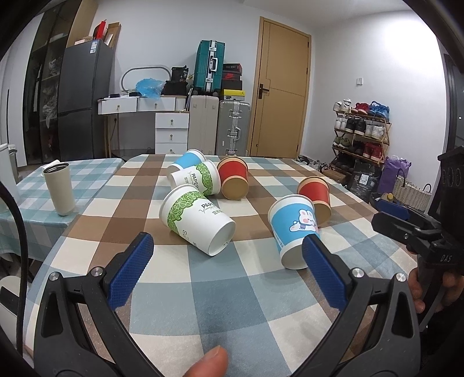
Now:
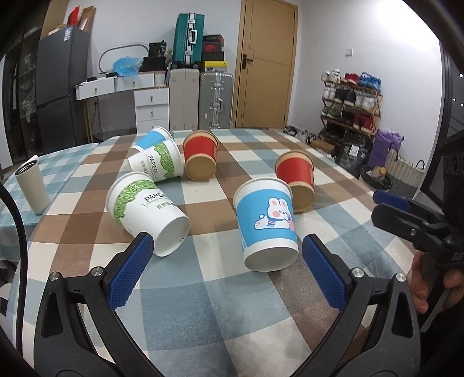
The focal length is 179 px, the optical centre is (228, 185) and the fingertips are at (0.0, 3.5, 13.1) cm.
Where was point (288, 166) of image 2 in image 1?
[309, 188]
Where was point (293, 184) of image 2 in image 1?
[315, 202]
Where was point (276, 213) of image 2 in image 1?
[306, 220]
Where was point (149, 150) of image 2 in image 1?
[190, 169]
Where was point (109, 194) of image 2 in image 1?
[164, 200]
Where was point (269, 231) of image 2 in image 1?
[301, 233]
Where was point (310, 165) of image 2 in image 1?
[327, 188]
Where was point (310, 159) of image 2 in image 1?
[327, 184]
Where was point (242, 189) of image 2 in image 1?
[277, 204]
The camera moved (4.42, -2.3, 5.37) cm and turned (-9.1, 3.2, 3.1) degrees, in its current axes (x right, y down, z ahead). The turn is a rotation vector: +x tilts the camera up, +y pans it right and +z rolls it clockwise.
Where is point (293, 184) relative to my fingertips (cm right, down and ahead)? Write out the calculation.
Same point in image 1: (315, 202)
Lens distortion: too large to triangulate
Depth by eye ≈ 26.9 cm
Right of the camera ≈ 10.2 cm
Down from the camera ≈ -0.1 cm
From the fingertips = (right, down, depth) - fingertips = (10.2, -0.1, 26.9) - (0.0, 3.5, 13.1) = (10.2, -3.6, 13.8) cm
Between the fingers? no
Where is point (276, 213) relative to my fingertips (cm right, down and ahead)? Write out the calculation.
Same point in image 1: (306, 220)
Lens distortion: too large to triangulate
Depth by eye ≈ 17.9 cm
Right of the camera ≈ 5.0 cm
Down from the camera ≈ 2.9 cm
From the fingertips = (right, down, depth) - fingertips = (5.0, 2.9, 17.9) - (0.0, 3.5, 13.1) = (5.0, -0.6, 4.8) cm
Between the fingers? no
